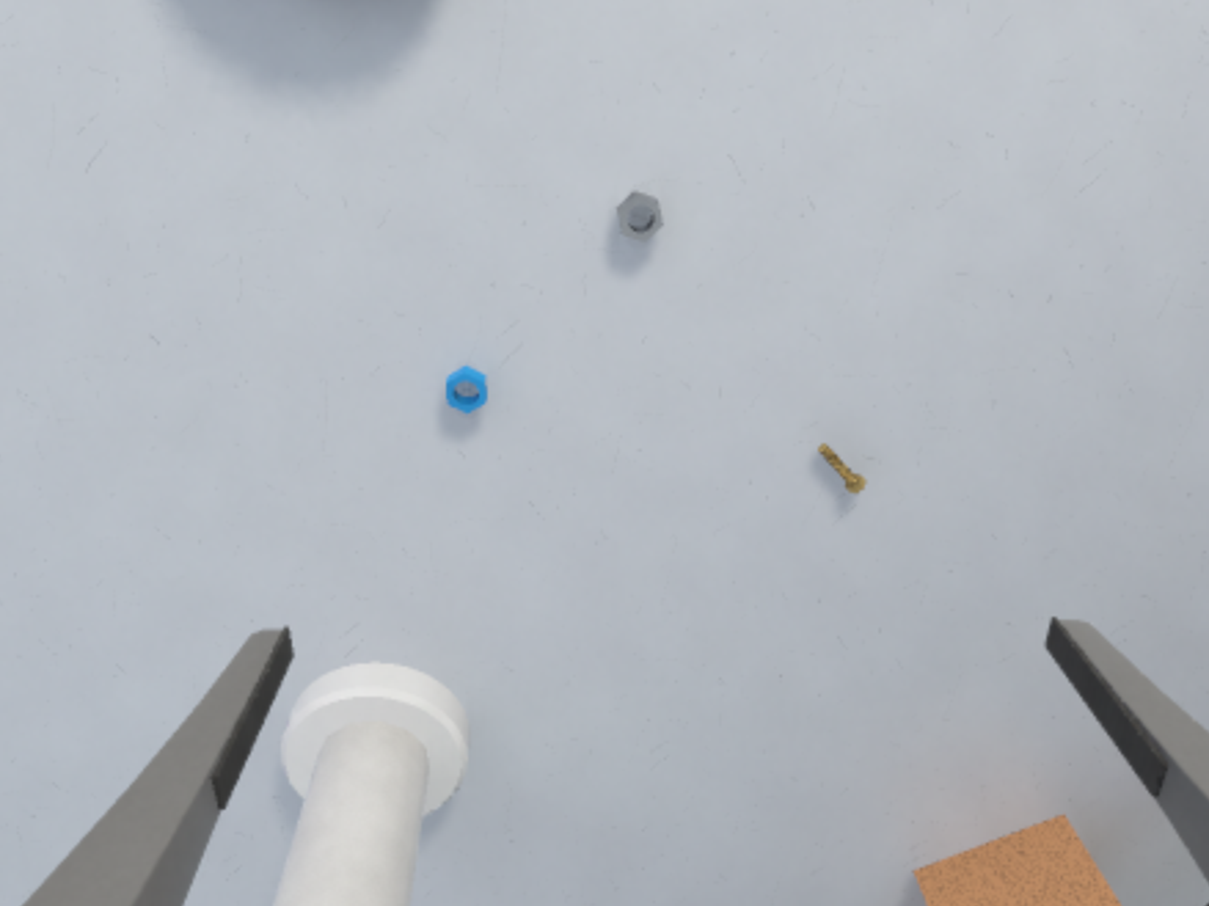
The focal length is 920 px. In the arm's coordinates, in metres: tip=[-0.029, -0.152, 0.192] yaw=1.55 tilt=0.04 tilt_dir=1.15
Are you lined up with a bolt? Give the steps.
Bolt: pixel (844, 469)
Spot straight below the gripper: (587, 204)
Gap right in the image: about 0.112 m
Gap up in the image: about -0.117 m
Image right, in the arm's axes = (cos(yaw), sin(yaw)) = (cos(1.55), sin(1.55)) = (0.021, 1.000)
Image up, in the arm's axes = (-sin(yaw), cos(yaw)) = (-1.000, 0.021)
Move = gap right * image right + gap up * image up = 0.112 * (0.021, 1.000) + (-0.117) * (-1.000, 0.021) = (0.119, 0.110) m
Goal = tip + move = (-0.029, -0.152) + (0.119, 0.110) = (0.090, -0.042) m
Length of the move = sqrt(0.119^2 + 0.110^2) = 0.162 m
Lined up (within 0.02 m)? 0.162 >= 0.02, so no
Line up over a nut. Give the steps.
Nut: pixel (645, 229)
Spot straight below the gripper: (587, 204)
Gap right in the image: about 0.022 m
Gap up in the image: about -0.010 m
Image right, in the arm's axes = (cos(yaw), sin(yaw)) = (cos(1.55), sin(1.55)) = (0.021, 1.000)
Image up, in the arm's axes = (-sin(yaw), cos(yaw)) = (-1.000, 0.021)
Move = gap right * image right + gap up * image up = 0.022 * (0.021, 1.000) + (-0.010) * (-1.000, 0.021) = (0.010, 0.022) m
Goal = tip + move = (-0.029, -0.152) + (0.010, 0.022) = (-0.019, -0.130) m
Length of the move = sqrt(0.010^2 + 0.022^2) = 0.024 m
Lined up before moving (within 0.02 m)? 0.024 >= 0.02, so no
